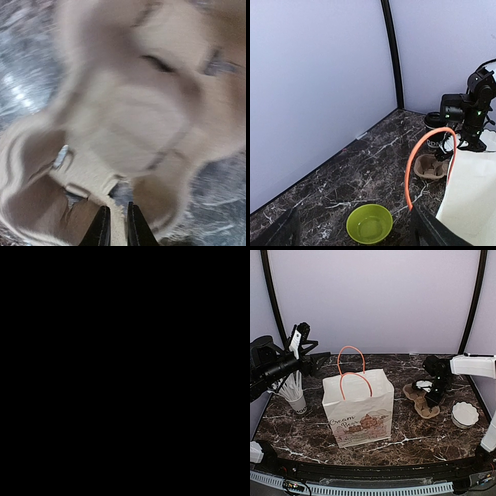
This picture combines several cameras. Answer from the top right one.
**Question:** In which lateral direction, left or right, does the lime-green bowl near 369,223 sit relative to the gripper?
**Answer:** Right.

**Question:** How far to go forward till I'm level with the lime-green bowl near 369,223?
**Answer:** 206 mm.

**Question:** up or down, end-effector frame, gripper line to the lime-green bowl near 369,223, how far
**Answer:** Down 317 mm.

